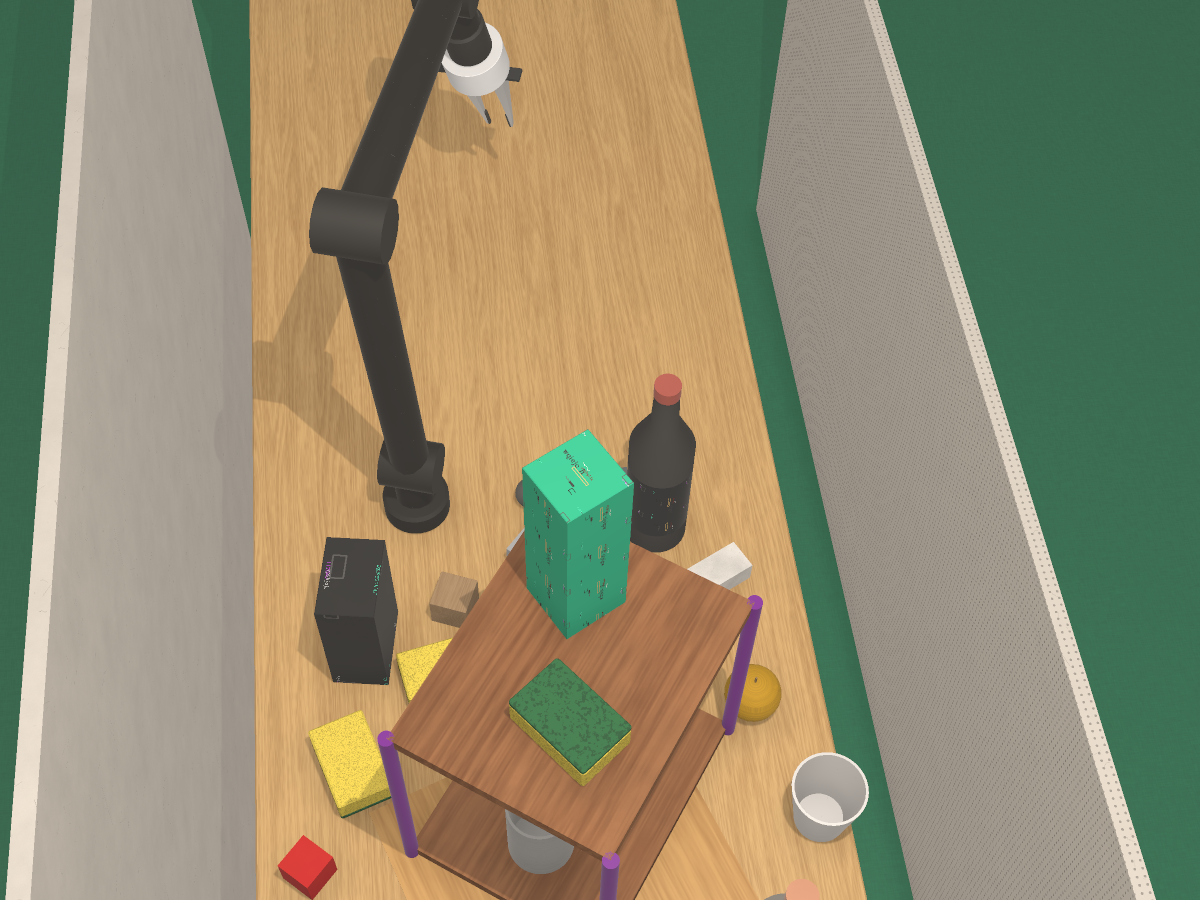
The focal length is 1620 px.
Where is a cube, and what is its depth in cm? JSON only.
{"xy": [307, 867], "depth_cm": 170.9}
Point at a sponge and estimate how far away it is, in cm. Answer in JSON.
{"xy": [351, 763], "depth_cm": 177.9}
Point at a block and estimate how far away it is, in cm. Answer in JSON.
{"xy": [724, 567], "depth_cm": 192.7}
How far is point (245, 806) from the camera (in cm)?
248.0
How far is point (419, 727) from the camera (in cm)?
150.7
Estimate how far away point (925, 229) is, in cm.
215.9
